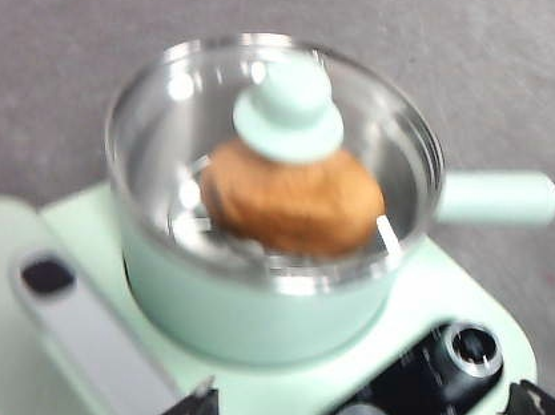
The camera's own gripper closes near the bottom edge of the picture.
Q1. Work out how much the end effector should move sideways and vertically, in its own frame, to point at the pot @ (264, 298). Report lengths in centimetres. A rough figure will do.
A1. 4 to the left; 3 down

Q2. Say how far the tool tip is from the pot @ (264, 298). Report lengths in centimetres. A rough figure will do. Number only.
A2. 14

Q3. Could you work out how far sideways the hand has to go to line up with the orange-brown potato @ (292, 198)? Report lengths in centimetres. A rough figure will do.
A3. 4 to the left

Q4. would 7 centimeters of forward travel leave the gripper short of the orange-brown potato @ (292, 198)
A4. yes

